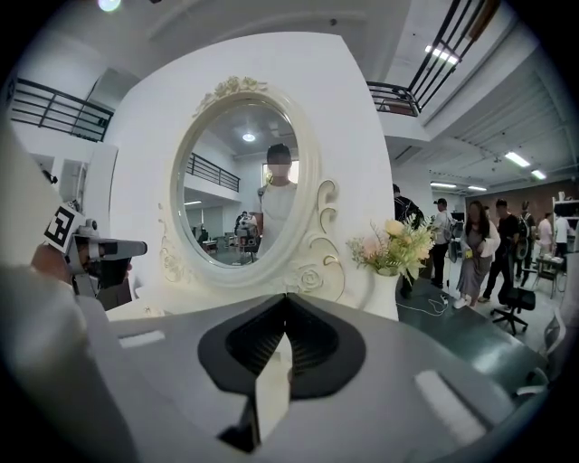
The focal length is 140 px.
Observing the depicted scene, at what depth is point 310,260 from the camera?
1.096 ft

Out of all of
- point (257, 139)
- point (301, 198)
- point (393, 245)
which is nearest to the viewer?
point (393, 245)

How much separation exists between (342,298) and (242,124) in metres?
0.645

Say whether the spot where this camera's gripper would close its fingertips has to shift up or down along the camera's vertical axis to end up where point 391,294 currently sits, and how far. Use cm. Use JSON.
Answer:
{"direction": "down", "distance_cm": 10.4}

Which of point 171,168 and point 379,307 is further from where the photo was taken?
point 171,168

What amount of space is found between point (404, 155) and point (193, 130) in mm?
3685

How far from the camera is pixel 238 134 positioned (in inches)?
16.45

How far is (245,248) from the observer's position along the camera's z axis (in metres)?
0.402

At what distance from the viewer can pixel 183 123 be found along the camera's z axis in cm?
40.4

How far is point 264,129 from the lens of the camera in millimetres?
385

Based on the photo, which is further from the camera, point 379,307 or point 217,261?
point 217,261

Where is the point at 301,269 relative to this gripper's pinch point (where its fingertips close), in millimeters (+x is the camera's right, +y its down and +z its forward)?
(41, 52, 232)

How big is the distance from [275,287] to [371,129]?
54.0 cm

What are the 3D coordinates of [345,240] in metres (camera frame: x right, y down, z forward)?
(0.144, 0.031, 0.331)

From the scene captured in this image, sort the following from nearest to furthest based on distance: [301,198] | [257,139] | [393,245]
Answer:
[393,245] → [301,198] → [257,139]

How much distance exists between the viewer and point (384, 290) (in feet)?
0.878

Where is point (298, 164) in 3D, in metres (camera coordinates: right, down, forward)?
(0.026, -0.173, 0.348)

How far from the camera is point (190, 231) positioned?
17.21 inches

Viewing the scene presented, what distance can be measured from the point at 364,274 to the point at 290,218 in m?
0.243

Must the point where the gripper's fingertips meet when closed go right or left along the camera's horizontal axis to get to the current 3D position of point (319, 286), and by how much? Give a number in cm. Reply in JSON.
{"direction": "right", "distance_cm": 8.6}

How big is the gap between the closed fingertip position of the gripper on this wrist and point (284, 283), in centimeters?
26.3

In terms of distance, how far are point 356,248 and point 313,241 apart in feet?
0.370

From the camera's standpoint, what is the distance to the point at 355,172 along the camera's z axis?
32.9 cm

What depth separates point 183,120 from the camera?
0.404 m

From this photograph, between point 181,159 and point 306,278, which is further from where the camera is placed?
point 181,159

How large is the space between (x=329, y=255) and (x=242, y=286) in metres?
0.261

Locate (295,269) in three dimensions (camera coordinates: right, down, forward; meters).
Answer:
(0.018, 0.106, 0.343)
